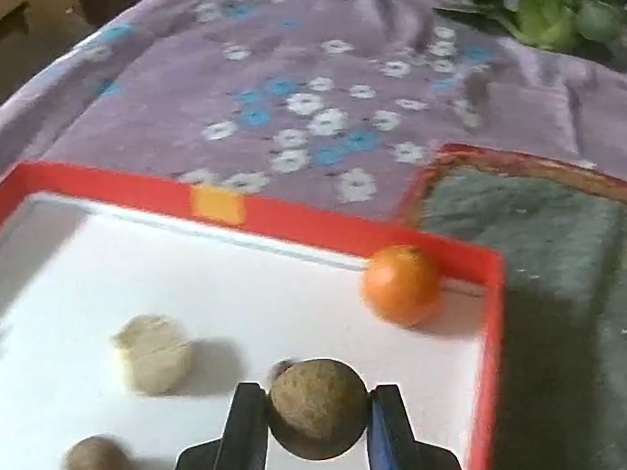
To end up at the round brown fruit located at x=318, y=408, does the purple flowered cloth located at x=247, y=79 have to move farther from the camera or closer to it?
Options: closer | farther
=> closer
In terms of width, is the round brown fruit located at x=318, y=408 smaller than 1 centimetre?
Options: Yes | No
=> No
With respect to the picture, does the purple flowered cloth located at x=247, y=79 head down or up to reach the round brown fruit located at x=318, y=408?
Options: up | down
=> down
